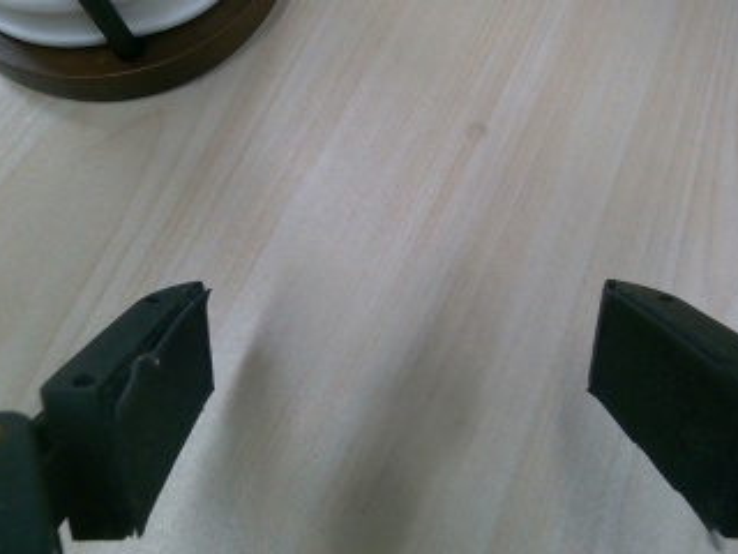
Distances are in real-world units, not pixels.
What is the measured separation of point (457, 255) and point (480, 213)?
0.015 metres

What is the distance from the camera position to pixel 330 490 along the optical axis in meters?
0.121

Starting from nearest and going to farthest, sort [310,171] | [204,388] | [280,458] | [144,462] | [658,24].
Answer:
[144,462] → [204,388] → [280,458] → [310,171] → [658,24]

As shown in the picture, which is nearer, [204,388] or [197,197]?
[204,388]

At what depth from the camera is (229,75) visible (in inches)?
5.99

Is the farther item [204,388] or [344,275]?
[344,275]

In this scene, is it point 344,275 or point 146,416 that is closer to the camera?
point 146,416

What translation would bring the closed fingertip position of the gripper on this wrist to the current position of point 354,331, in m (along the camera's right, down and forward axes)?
(-0.010, 0.007, 0.019)

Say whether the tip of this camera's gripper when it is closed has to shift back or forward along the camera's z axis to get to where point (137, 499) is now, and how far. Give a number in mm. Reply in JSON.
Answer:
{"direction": "back", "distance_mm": 46}

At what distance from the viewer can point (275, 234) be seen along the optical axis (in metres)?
0.139

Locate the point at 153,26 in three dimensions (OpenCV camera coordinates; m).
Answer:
(-0.060, -0.069, 0.136)

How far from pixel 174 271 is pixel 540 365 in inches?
3.98

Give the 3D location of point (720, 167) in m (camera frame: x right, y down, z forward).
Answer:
(0.106, -0.033, 0.153)

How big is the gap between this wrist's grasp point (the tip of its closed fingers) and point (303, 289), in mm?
32

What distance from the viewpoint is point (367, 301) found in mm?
135

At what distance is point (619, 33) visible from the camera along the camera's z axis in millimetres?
166

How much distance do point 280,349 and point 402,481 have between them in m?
0.045

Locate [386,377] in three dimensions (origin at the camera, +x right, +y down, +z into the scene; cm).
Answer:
(0.4, 2.6, 13.0)

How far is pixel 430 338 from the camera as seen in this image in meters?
0.134

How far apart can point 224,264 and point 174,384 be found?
0.060 meters

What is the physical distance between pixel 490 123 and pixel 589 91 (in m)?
0.035

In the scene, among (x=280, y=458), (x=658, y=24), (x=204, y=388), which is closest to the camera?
(x=204, y=388)

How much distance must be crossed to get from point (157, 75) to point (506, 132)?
10.4cm

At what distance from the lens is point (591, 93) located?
0.521 ft

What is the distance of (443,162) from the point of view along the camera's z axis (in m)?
0.149

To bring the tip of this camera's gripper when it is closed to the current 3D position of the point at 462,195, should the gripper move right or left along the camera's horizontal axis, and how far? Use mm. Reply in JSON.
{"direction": "right", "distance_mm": 21}

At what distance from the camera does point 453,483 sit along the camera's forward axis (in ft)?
0.406
